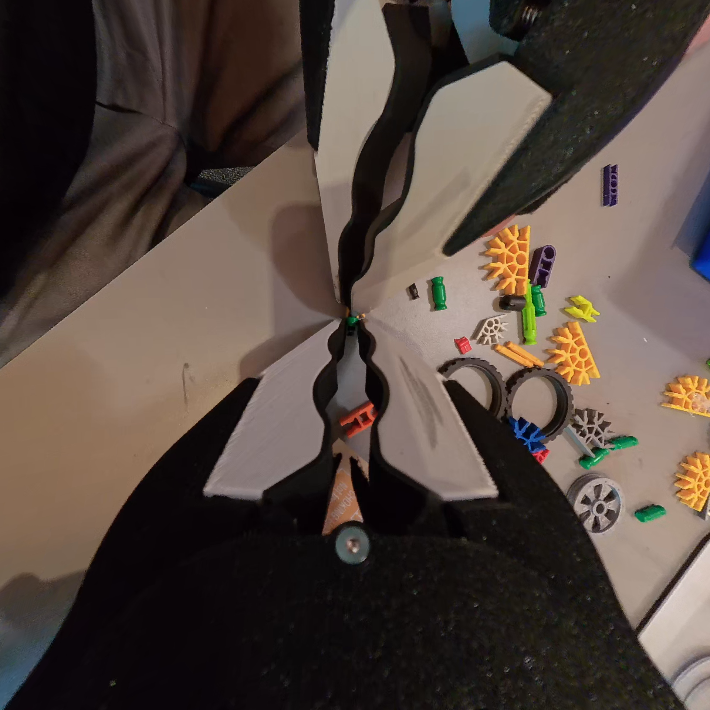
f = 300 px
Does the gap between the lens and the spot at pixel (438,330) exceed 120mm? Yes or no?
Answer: yes
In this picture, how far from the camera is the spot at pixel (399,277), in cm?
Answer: It's roughly 11cm from the lens.
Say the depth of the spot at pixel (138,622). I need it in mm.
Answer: Depth: 43mm.
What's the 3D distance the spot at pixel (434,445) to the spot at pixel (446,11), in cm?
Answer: roughly 12cm
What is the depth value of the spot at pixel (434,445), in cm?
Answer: About 7cm from the camera.
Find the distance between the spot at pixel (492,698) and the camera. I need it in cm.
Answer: I'd estimate 4cm.
